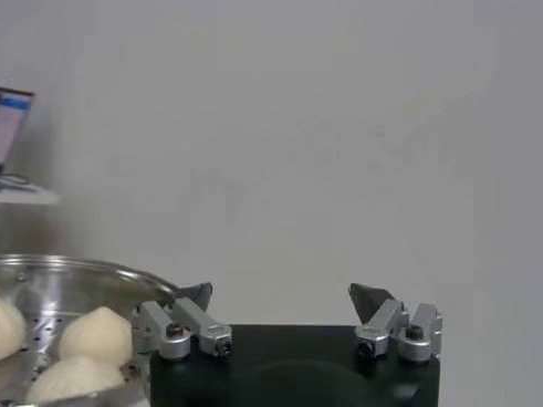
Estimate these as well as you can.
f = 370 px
Question: how much further back is the spot at <27, 135> compared to the spot at <244, 123>
Answer in a sentence.
Answer: The range offset of the spot at <27, 135> beyond the spot at <244, 123> is 0.560 meters.

Question: Distance, the spot at <27, 135> to the spot at <294, 311>? Answer in a sentence.
Answer: The distance from the spot at <27, 135> to the spot at <294, 311> is 1.140 meters.

Question: What's the camera's distance to the spot at <91, 37>? Answer in a sentence.
Answer: The z-distance from the camera to the spot at <91, 37> is 1.010 meters.

Question: I want to know how far the spot at <80, 154> is from the camera. Answer in a sentence.
Answer: The z-distance from the camera to the spot at <80, 154> is 1.013 meters.

Question: please estimate depth for the spot at <294, 311>
Answer in a sentence.
Answer: The camera's distance to the spot at <294, 311> comes out to 0.550 meters.

Question: Please give distance of the spot at <91, 37> from the spot at <171, 144>. Answer in a sentence.
Answer: The direct distance between the spot at <91, 37> and the spot at <171, 144> works out to 0.510 meters.

Question: How far away does the spot at <171, 144> sit from the point where this was shot? Answer in a sentence.
Answer: The spot at <171, 144> lies at roughly 0.768 meters from the camera.

